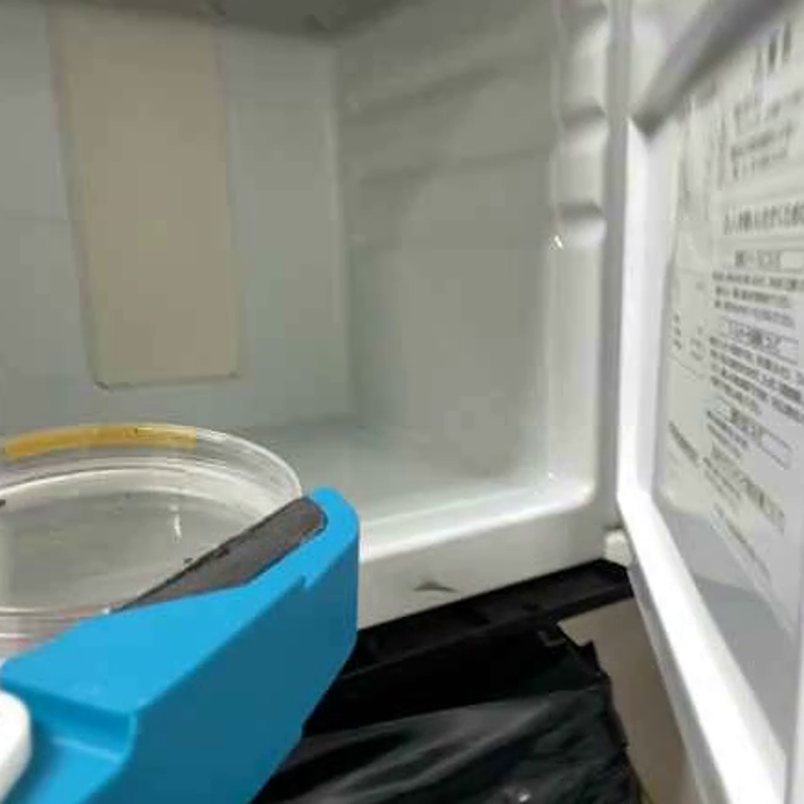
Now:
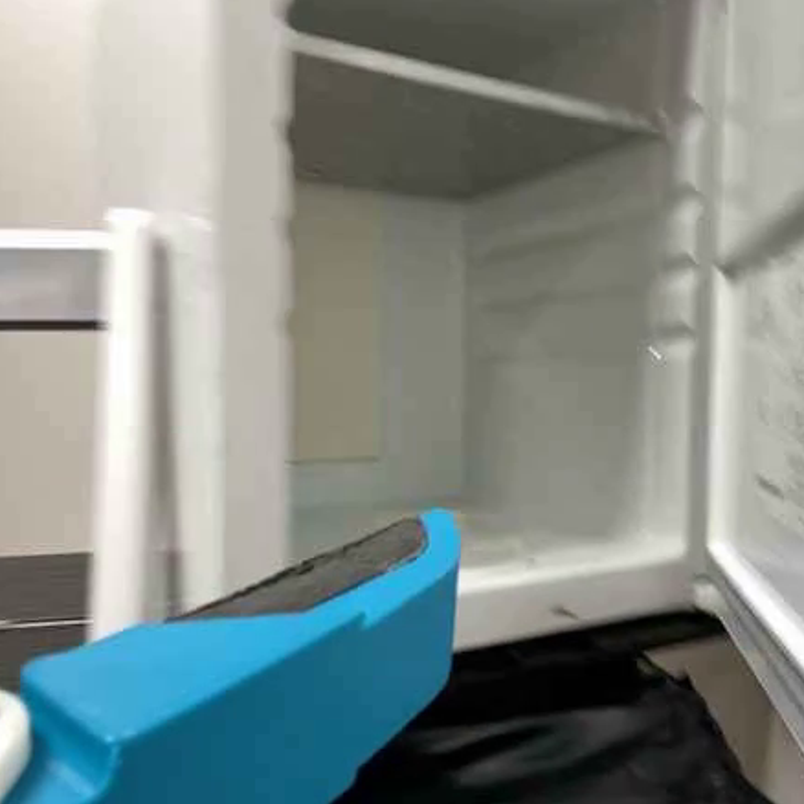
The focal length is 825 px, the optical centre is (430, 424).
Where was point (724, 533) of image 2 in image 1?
[636, 479]
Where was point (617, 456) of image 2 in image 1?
[514, 373]
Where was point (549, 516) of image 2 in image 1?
[438, 445]
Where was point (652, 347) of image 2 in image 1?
[554, 234]
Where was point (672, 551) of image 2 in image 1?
[577, 496]
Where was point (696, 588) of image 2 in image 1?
[607, 540]
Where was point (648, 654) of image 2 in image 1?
[552, 623]
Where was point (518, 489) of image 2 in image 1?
[404, 410]
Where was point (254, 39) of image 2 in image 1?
out of view
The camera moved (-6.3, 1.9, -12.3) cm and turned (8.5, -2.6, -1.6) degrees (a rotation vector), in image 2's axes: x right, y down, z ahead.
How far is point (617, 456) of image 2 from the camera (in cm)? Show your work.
Match in image 1: (514, 373)
Lens distortion: small
With the camera's turn undone = (514, 373) rotated by (-8.5, 2.6, 1.6) degrees = (552, 499)
Disparity in x = 552 - 617 = -65 px
Pixels from centre = 552 - 430 = 122 px
Depth = (focal length * move right - pixels from centre * move ahead) / disparity = (825 * (-6.3) - 122 * (-12.3)) / (-65) = (-5197.5 - (-1500.6)) / (-65) = -3696.9 / (-65) = 56.9 cm
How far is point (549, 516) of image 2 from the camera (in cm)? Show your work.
Match in image 1: (438, 445)
Lens distortion: small
With the camera's turn undone = (438, 445) rotated by (-8.5, 2.6, 1.6) degrees = (474, 570)
Disparity in x = 474 - 549 = -75 px
Pixels from centre = 474 - 430 = 44 px
Depth = (focal length * move right - pixels from centre * move ahead) / disparity = (825 * (-6.3) - 44 * (-12.3)) / (-75) = (-5197.5 - (-541.2)) / (-75) = -4656.3 / (-75) = 62.1 cm
